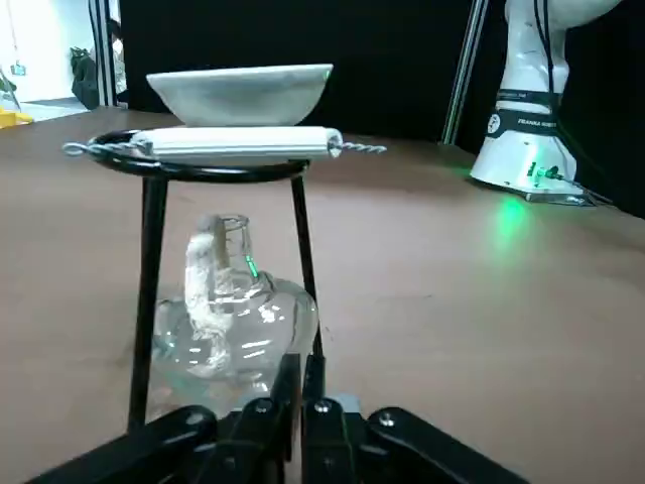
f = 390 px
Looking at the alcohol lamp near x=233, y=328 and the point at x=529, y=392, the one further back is the point at x=529, y=392.
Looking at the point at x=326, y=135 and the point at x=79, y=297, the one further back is the point at x=79, y=297.
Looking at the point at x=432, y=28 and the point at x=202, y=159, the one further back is the point at x=432, y=28.
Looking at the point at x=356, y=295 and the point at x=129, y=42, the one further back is the point at x=129, y=42.
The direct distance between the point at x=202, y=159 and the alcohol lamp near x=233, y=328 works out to 2.6 inches.
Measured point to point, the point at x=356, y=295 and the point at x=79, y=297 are 7.8 inches apart.
